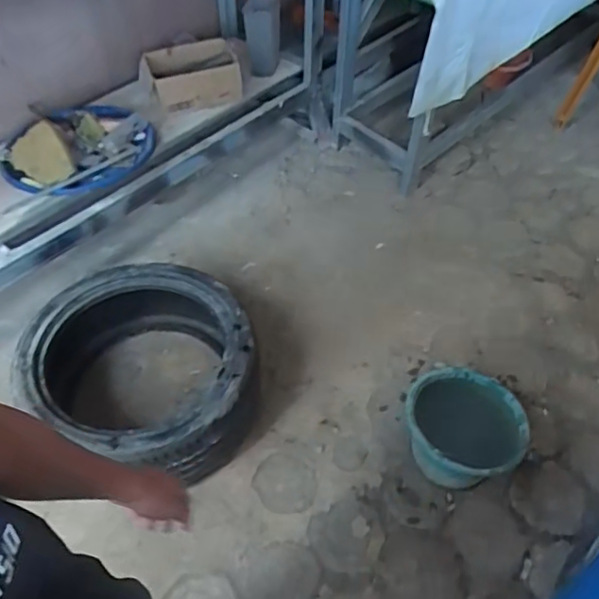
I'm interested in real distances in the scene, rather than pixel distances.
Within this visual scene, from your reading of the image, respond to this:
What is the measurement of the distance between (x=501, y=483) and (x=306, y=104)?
1655 millimetres

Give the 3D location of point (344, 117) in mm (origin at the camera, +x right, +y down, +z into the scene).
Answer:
(172, -697, 2174)

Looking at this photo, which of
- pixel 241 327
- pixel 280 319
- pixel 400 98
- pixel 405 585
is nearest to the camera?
pixel 405 585

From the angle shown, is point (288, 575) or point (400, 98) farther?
point (400, 98)

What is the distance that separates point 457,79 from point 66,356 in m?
1.48

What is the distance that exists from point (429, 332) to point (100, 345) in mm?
1052

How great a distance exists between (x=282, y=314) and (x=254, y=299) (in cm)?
10.6

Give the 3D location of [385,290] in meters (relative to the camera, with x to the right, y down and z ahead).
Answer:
(0.290, -0.030, 1.925)

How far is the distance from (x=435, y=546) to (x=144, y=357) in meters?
1.00

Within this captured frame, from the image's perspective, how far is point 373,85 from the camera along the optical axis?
7.240 ft

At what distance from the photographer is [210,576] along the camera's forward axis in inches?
52.61

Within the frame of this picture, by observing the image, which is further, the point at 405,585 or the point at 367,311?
the point at 367,311

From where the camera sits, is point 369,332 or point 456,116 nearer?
point 369,332

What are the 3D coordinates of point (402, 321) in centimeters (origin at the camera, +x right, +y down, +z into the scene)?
(34.4, 7.4, 188.6)

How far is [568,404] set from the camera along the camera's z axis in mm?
1723

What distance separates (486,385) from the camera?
1482 mm

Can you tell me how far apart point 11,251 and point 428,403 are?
1.21m

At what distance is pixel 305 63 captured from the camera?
231.5cm

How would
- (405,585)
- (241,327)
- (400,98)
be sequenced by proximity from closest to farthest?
1. (405,585)
2. (241,327)
3. (400,98)

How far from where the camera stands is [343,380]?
1.73 metres

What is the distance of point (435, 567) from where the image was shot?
138.0 cm

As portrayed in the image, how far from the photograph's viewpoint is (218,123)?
2.17 m

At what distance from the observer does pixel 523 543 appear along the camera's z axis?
143.0cm
